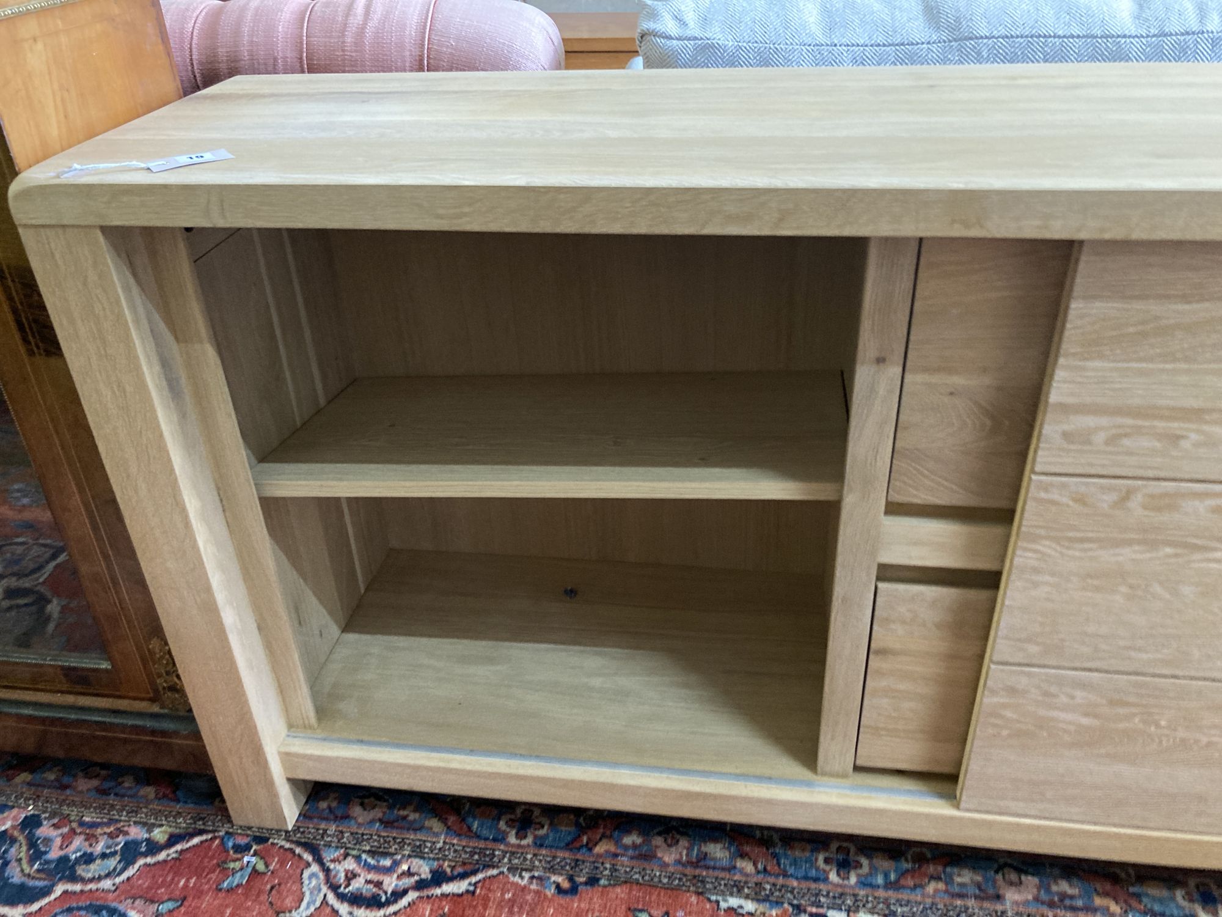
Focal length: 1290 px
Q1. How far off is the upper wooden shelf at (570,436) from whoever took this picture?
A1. 1317 mm

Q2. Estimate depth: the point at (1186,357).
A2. 1017 mm

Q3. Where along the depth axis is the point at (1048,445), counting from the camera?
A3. 1074 mm

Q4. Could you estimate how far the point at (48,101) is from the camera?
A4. 1137 mm

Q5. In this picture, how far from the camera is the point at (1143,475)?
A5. 1071 mm

